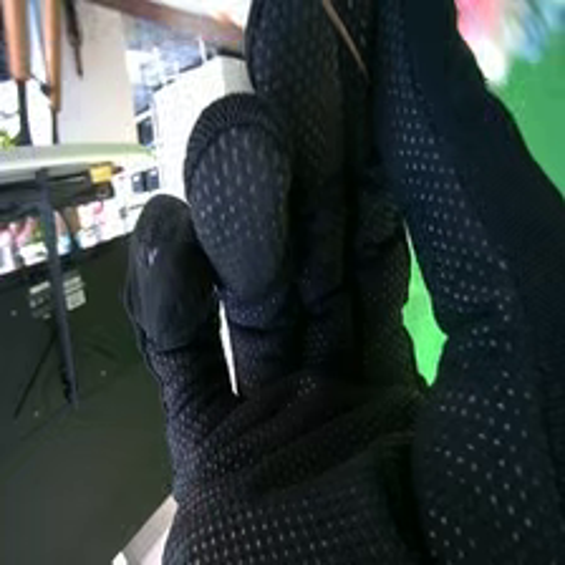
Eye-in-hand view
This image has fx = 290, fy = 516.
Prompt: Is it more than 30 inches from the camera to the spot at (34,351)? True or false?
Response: False

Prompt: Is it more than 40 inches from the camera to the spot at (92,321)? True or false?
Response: False

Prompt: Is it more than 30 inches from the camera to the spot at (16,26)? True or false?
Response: False

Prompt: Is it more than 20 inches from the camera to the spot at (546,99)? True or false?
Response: True

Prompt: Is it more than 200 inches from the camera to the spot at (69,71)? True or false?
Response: False

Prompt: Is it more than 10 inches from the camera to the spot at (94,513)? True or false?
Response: True

